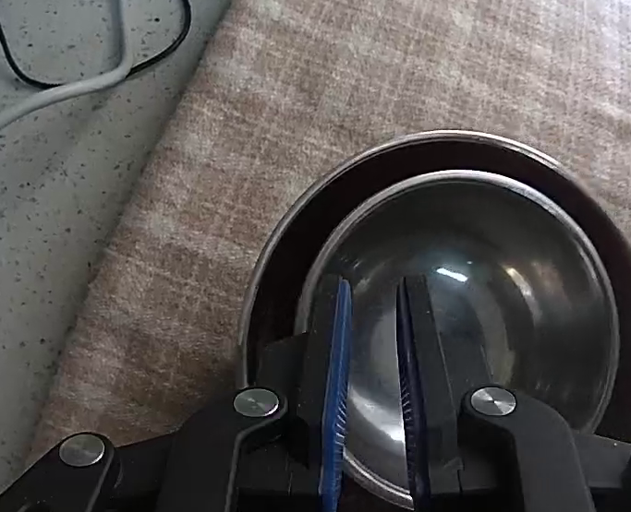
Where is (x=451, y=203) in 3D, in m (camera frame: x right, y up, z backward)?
(0.045, 0.017, -0.183)

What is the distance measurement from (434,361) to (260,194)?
0.534 feet

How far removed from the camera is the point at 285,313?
0.553ft

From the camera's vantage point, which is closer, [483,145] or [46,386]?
[483,145]

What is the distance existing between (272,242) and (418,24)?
0.559ft

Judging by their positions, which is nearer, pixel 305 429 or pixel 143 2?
pixel 305 429

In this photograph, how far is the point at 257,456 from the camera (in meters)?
0.081

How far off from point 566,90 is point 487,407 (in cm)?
25.2

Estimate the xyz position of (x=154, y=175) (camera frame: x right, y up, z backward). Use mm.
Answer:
(-69, 32, -236)

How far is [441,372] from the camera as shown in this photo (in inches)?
3.65

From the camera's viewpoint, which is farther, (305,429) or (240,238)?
(240,238)

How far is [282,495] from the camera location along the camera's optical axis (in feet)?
0.246

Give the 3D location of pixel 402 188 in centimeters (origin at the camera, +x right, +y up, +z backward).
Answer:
(2.7, 2.1, -17.7)

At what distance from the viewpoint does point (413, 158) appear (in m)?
0.179

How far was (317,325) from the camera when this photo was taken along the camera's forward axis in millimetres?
107

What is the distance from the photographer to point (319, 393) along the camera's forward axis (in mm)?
88

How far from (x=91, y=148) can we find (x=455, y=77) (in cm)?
18.8

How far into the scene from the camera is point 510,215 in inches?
7.26

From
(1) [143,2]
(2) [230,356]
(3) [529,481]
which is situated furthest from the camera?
(1) [143,2]

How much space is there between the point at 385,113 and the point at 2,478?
25.6cm

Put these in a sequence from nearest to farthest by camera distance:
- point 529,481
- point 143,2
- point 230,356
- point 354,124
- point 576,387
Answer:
point 529,481
point 576,387
point 230,356
point 354,124
point 143,2

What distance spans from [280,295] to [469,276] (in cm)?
6.6

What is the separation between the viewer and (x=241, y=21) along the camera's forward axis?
251 millimetres
